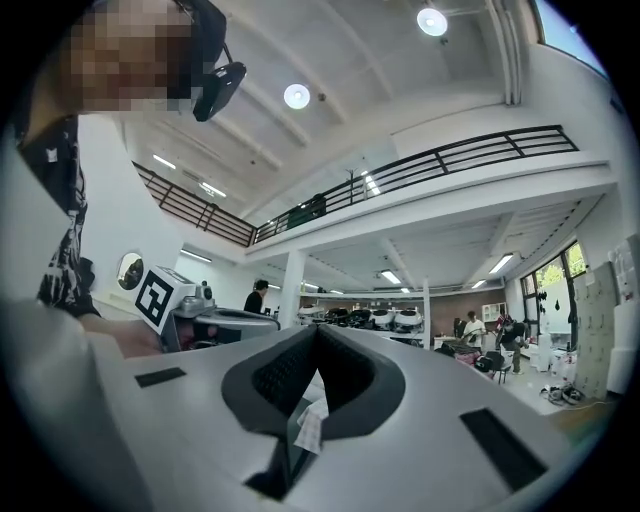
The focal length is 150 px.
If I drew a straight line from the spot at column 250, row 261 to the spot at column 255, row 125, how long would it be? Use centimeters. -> approximately 447 cm
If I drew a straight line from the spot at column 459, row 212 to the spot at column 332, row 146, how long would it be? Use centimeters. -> approximately 380 cm
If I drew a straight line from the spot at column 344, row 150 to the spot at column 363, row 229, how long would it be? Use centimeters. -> approximately 275 cm
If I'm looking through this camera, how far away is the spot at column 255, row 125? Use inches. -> approximately 154 in
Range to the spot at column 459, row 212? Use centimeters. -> approximately 128 cm
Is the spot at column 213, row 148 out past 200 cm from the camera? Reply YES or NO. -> YES
